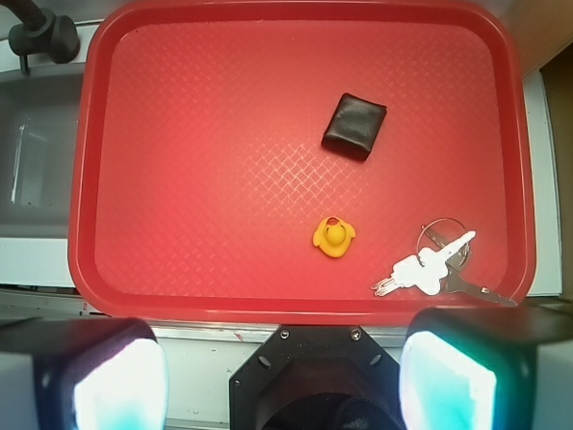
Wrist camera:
Find any box. Give the pixel, then the depth in cm. 354,125, 28.5 cm
Where in the image can you see the keys? 428,264
The spot at pixel 428,63 is how far from the camera in cm? Leave out the unit. 31.2
Point to the duck, then give the depth in cm. 333,236, 28.1 cm
Estimate how far the tray seen at 173,180 lies from the spot at pixel 24,80 in the physical scene. Report lengths in cm. Leave out the unit. 22.7
Length of the straight line joining the spot at pixel 202,85 and the spot at pixel 11,222 in cm? Leave out the unit. 24.9
